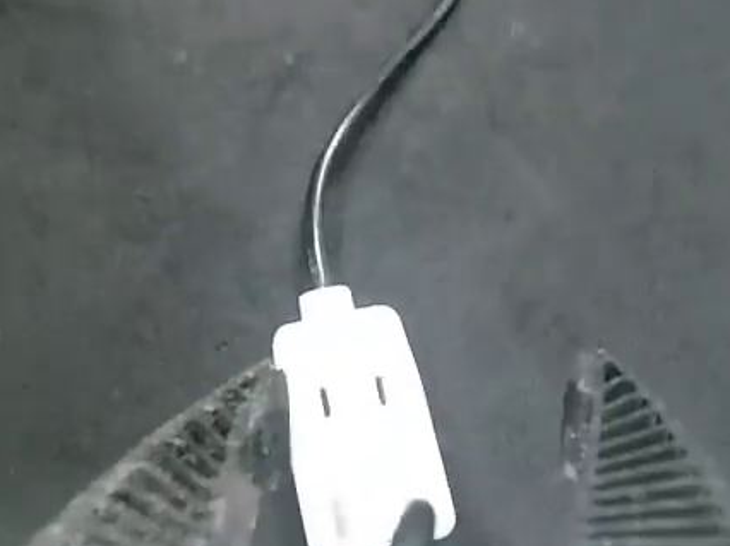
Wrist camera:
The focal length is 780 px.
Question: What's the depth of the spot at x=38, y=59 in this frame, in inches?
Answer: 8

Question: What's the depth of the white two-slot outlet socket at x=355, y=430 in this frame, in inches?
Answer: 6

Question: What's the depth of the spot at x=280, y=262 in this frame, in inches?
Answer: 7

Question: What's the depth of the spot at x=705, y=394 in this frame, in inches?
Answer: 8

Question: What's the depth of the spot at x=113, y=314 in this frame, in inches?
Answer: 7

